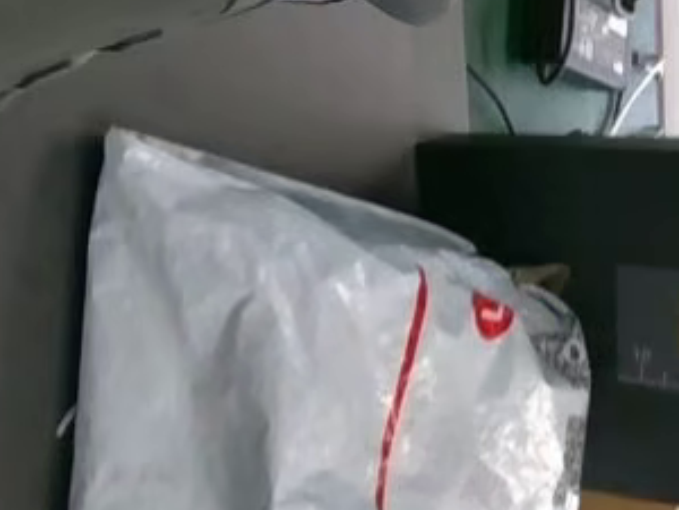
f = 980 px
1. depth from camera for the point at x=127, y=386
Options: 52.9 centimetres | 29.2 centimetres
29.2 centimetres
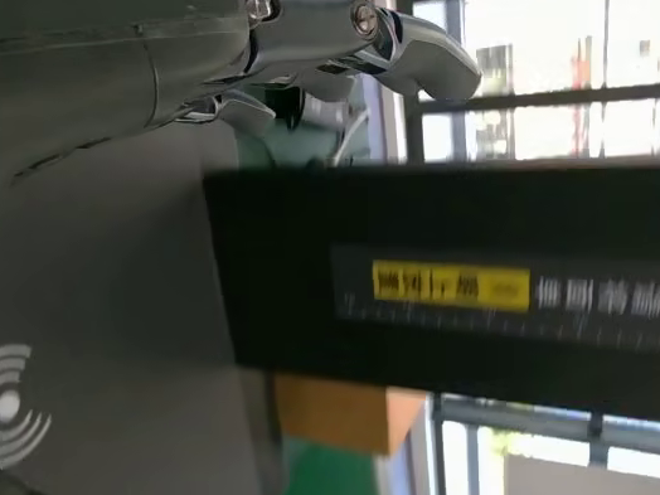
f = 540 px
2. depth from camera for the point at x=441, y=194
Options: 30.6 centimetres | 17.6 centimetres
30.6 centimetres
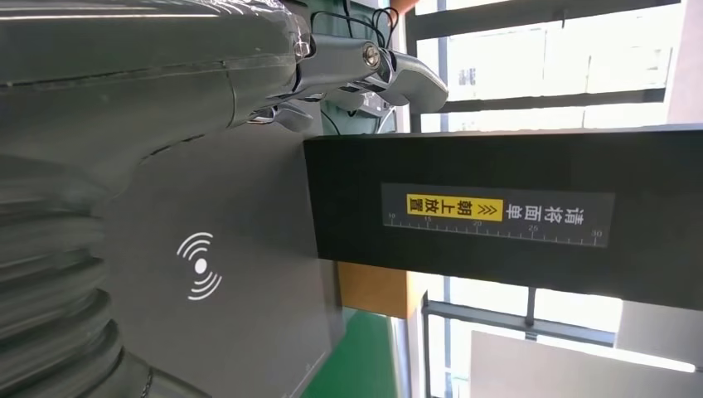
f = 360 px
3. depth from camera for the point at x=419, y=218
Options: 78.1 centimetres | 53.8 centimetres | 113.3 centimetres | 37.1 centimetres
37.1 centimetres
